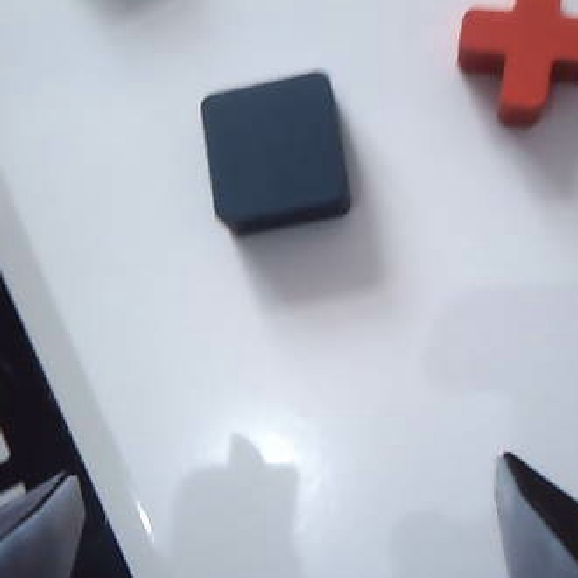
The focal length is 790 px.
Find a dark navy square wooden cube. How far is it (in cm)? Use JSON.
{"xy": [274, 140], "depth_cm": 19.5}
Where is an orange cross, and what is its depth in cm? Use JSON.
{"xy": [529, 44], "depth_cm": 19.1}
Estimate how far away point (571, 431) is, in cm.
20.0
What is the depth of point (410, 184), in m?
0.205
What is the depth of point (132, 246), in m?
0.212
